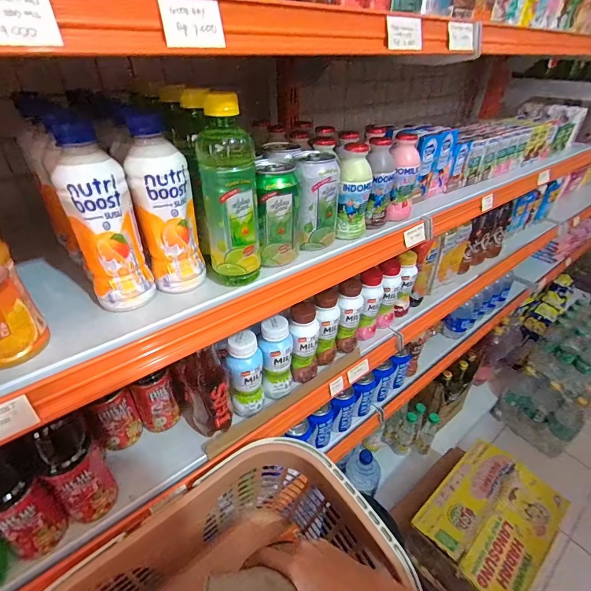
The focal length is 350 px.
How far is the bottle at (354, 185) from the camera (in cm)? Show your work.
Opposite edges: (357, 142), (351, 240)
Real span ≈ 13.1 cm
Span in the image = √((357 - 351)² + (240 - 142)²) = 98 px
Distance from the camera = focal length · real span / span in the image = 350 · 13.1 / 98 = 46.8 cm
